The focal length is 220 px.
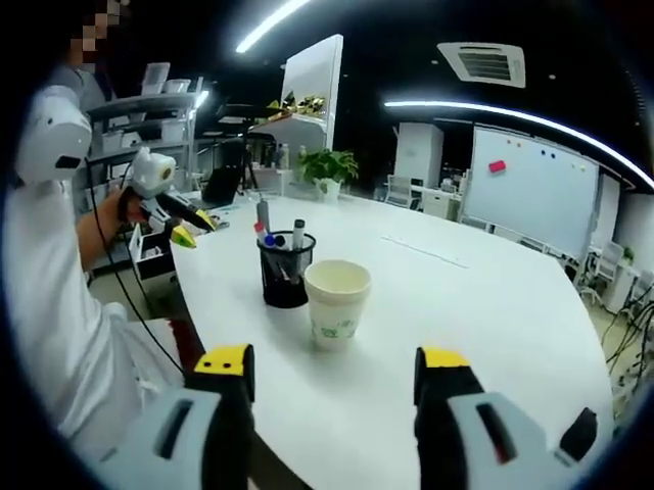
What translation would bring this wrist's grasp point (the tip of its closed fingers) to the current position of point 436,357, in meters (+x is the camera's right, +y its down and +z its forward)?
(0.037, -0.001, -0.043)

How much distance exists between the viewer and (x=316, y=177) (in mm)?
1155

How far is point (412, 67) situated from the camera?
235.4 centimetres

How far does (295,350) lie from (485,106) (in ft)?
14.656

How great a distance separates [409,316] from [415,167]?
6.038 meters

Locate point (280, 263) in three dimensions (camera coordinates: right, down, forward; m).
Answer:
(-0.075, 0.025, 0.283)

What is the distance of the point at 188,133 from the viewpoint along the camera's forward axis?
1.694 meters

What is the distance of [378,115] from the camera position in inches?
191.07

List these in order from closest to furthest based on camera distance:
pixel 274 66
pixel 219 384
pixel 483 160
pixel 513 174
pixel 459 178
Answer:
pixel 219 384, pixel 513 174, pixel 483 160, pixel 274 66, pixel 459 178

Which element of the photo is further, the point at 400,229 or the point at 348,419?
the point at 400,229

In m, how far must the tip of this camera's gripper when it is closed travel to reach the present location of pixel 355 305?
0.087

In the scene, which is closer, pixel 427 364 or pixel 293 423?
pixel 427 364

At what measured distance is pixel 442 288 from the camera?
0.401 meters

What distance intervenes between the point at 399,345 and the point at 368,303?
0.101 meters

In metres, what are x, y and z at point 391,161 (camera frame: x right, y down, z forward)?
(1.609, -2.419, 5.750)

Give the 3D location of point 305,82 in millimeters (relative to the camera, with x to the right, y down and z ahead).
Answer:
(-258, -1355, 1393)

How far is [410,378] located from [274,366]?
15.6cm

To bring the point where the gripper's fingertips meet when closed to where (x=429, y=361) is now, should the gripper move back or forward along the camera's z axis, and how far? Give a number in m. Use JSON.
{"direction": "back", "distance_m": 0.045}

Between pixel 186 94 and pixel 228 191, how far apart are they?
5.674 ft

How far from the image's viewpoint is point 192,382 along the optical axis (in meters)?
0.058

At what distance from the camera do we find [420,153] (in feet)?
17.303

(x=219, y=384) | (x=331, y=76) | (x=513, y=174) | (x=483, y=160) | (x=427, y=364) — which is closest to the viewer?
(x=219, y=384)

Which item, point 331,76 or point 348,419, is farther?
point 331,76

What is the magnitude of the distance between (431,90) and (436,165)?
9.493 feet

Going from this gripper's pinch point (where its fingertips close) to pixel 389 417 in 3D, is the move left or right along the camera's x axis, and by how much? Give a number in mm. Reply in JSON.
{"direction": "right", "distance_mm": 41}

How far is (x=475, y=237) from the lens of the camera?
2.716 ft

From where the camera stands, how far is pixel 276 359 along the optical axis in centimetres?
21.8
